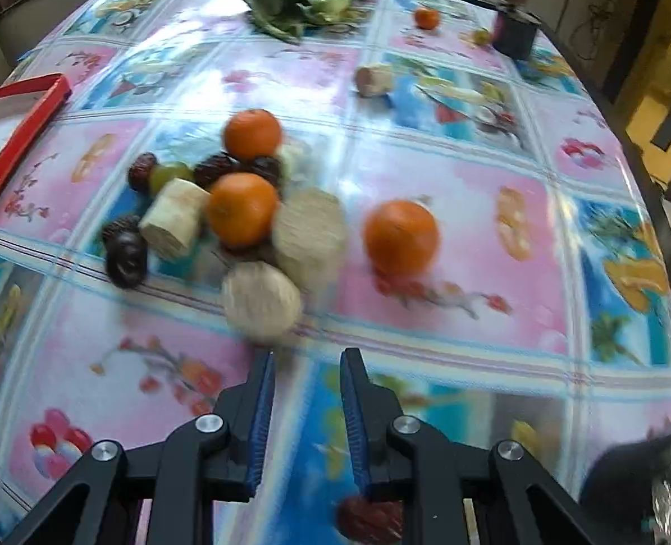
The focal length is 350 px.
Depth check: which is nearer the camera, pixel x=204, y=353 or the dark jar at x=517, y=27?
pixel x=204, y=353
In this picture, how far from the camera is pixel x=68, y=424, in centimeters? Number only.
12.0
How far back from the lens is pixel x=124, y=470, in centimeters? Number only.
5.7
Is pixel x=414, y=72 less than 47cm from the camera?
yes
Give me the depth of pixel x=526, y=448. (in centimeters) Number only.
12.7
between pixel x=191, y=81 and pixel x=385, y=12 which is further from camera
pixel x=385, y=12
Roughly how far is the dark jar at x=517, y=27 from pixel x=526, y=448 in the actual scene, in centimeters? Number only.
41.0
